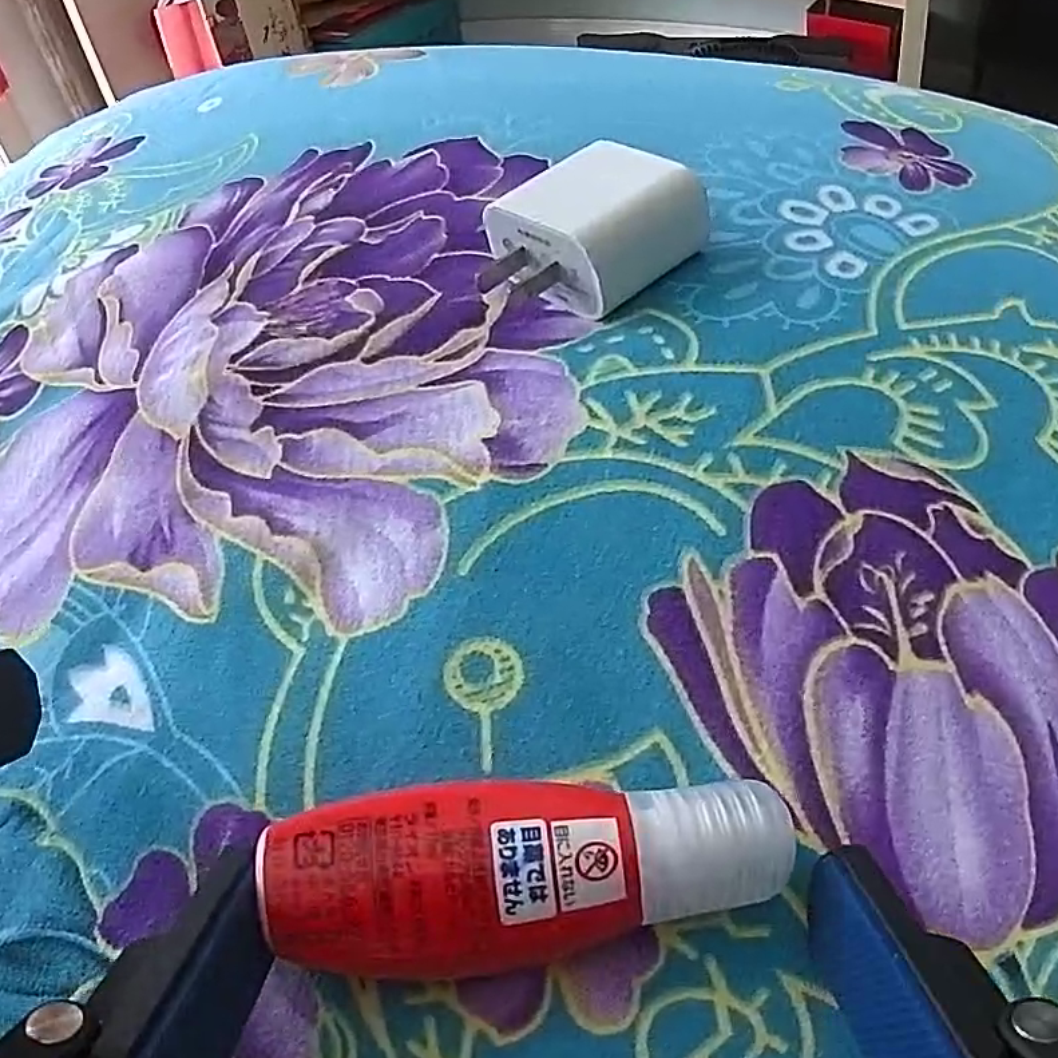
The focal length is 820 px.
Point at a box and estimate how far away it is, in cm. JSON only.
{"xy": [249, 19], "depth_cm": 94.9}
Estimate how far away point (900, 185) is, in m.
0.20
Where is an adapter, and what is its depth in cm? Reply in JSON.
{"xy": [606, 218], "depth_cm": 17.5}
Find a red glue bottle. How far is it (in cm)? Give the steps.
Location: (435, 882)
Edges: (514, 782), (540, 963)
Size in pixels = sqrt((540 - 514)^2 + (963 - 782)^2) = 183 px
Physical size: about 2.5 cm
Depth = focal length * physical size / size in pixels = 820 * 2.5 / 183 = 11.2 cm
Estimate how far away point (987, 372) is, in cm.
16.3
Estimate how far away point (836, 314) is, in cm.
17.7
